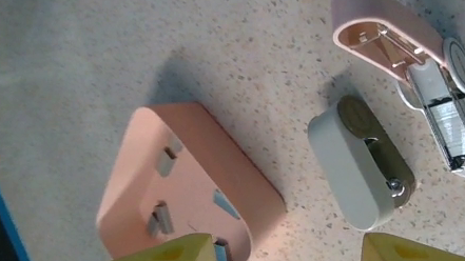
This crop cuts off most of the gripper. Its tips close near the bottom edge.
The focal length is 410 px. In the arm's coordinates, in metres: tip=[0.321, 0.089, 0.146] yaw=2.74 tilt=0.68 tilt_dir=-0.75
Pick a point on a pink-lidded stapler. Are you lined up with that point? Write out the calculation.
Pink-lidded stapler: at (379, 29)
Going straight down, the gripper lands at: (448, 123)
Error right in the picture ≈ -0.017 m
Error up in the picture ≈ 0.044 m
Picture right, in the arm's axes = (cos(yaw), sin(yaw)) = (cos(2.74), sin(2.74)) = (-0.920, 0.391)
Picture up, in the arm's axes = (-sin(yaw), cos(yaw)) = (-0.391, -0.920)
Move = error right × picture right + error up × picture up = -0.017 × (-0.920, 0.391) + 0.044 × (-0.391, -0.920) = (-0.002, -0.047) m
Goal = tip + move = (0.321, 0.089) + (-0.002, -0.047) = (0.319, 0.042) m
Length of the move = √((-0.002)² + (-0.047)²) = 0.047 m
Lined up (within 0.02 m)? 0.047 ≥ 0.02, so no
